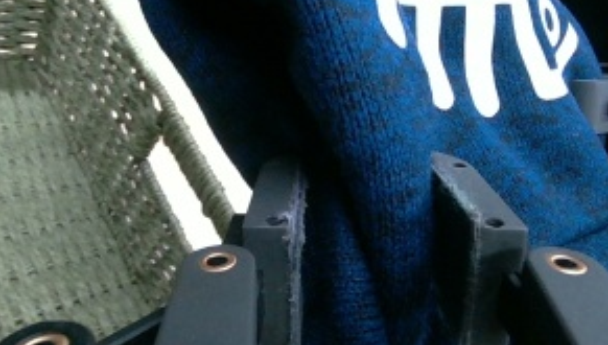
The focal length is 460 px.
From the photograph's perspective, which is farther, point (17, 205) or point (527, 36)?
point (17, 205)

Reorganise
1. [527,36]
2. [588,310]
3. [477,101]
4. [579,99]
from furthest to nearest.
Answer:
[579,99] → [527,36] → [477,101] → [588,310]

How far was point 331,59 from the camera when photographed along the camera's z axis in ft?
0.26

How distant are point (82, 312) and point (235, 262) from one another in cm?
23.4

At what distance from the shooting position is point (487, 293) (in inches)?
2.91

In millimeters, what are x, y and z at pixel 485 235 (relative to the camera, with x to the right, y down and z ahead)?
(28, 10, 70)

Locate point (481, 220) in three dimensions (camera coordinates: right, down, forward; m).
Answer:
(0.028, 0.008, 0.071)

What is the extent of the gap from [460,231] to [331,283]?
0.03m

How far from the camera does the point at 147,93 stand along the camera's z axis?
0.24 m

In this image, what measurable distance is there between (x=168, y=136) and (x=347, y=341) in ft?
0.57

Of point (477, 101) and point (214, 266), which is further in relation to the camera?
point (477, 101)

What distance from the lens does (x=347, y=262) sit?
0.09 meters

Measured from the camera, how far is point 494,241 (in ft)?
0.23

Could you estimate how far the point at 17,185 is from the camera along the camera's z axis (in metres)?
0.29

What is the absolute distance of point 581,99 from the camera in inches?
7.48

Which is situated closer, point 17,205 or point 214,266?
point 214,266

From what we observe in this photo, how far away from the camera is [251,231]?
7.6 centimetres

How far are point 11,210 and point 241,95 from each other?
0.24 m

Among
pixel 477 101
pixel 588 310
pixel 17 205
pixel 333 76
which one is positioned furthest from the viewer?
pixel 17 205

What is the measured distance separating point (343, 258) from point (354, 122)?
0.03 metres

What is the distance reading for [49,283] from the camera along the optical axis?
0.26 meters

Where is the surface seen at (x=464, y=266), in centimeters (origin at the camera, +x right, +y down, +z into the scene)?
(2.7, 1.6, 7.5)

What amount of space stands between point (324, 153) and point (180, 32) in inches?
1.58
